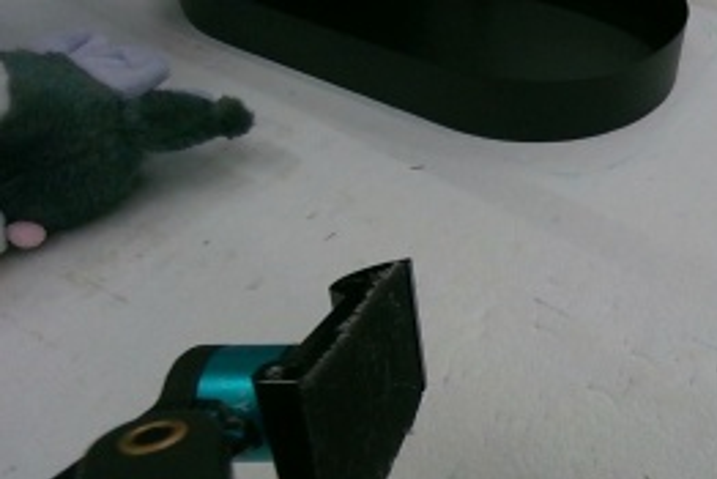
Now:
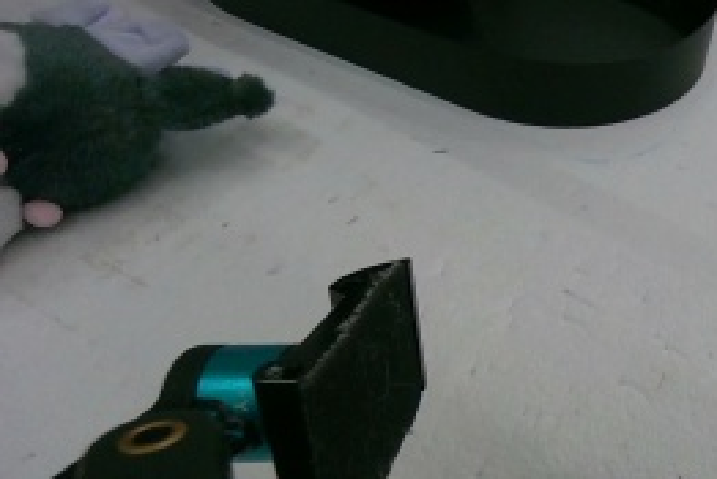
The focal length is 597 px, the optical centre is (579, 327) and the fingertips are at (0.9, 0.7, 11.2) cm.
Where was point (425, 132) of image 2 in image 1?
[403, 150]
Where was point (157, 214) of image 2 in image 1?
[139, 233]
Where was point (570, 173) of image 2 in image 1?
[543, 187]
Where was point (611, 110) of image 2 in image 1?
[585, 125]
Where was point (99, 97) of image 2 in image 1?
[82, 120]
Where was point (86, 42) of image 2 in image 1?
[69, 68]
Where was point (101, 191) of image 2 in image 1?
[84, 212]
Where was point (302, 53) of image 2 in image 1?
[283, 75]
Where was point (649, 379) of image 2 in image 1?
[617, 383]
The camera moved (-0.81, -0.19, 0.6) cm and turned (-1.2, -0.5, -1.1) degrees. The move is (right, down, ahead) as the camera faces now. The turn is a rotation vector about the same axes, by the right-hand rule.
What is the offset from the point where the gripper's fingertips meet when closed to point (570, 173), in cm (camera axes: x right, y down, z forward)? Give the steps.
In image 1: (543, 187)
Lens distortion: small
With the camera's turn undone = (543, 187) rotated by (1.2, 0.5, 1.1) degrees = (551, 173)
Disparity in x = 551 - 570 = -19 px
Pixels from centre = 551 - 579 = -28 px
Depth = (focal length · move right - pixels from centre · move ahead) / disparity = (597 · (-0.81) - (-28) · 0.6) / (-19) = (-483.57 - (-16.8)) / (-19) = -466.77 / (-19) = 24.6 cm
Right of the camera = (x - centre x) · depth / focal length = (570 - 579) · 24.6 / 597 = -0.4 cm
Down from the camera = (y - centre y) · depth / focal length = (173 - 327) · 24.6 / 597 = -6.3 cm
Offset = (right, down, depth) - fingertips = (-0.4, -6.3, 24.6) - (0.9, 0.7, 11.2) = (-1.3, -7.0, 13.4) cm
Is that point where the fingertips would close? no
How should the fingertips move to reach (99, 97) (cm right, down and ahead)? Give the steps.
In image 1: (82, 120)
Lens distortion: small
With the camera's turn undone = (82, 120) rotated by (1.2, 0.5, 1.1) degrees = (91, 98)
Disparity in x = 91 - 99 = -8 px, too small to triangulate
Depth ≈ 19.0 cm
Right of the camera = (x - centre x) · depth / focal length = (99 - 579) · 19.0 / 597 = -15.3 cm
Down from the camera = (y - centre y) · depth / focal length = (97 - 327) · 19.0 / 597 = -7.3 cm
Offset = (right, down, depth) - fingertips = (-15.3, -7.3, 19.0) - (0.9, 0.7, 11.2) = (-16.2, -8.0, 7.8) cm
Is that point where the fingertips would close? no
